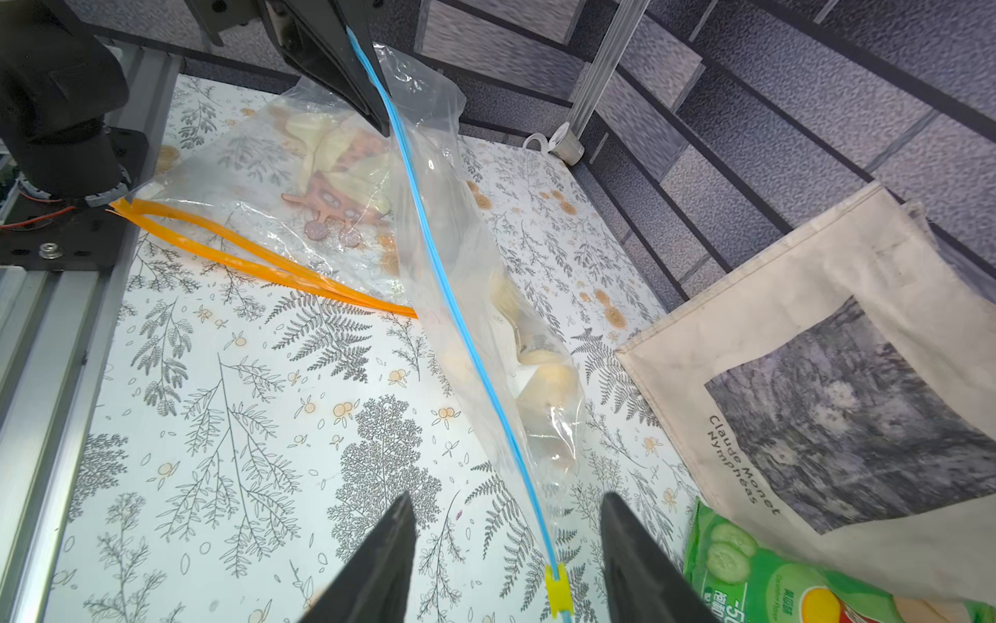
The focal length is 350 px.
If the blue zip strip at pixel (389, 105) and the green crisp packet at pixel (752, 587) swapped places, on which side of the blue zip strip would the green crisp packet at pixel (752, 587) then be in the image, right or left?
Left.
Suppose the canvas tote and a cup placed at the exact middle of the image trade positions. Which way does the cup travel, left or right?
Right.
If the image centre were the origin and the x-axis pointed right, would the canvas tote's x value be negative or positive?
Positive.
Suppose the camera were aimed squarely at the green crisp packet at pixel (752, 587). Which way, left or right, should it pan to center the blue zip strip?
Left.
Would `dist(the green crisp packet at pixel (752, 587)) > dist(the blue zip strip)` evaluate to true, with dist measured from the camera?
Yes.
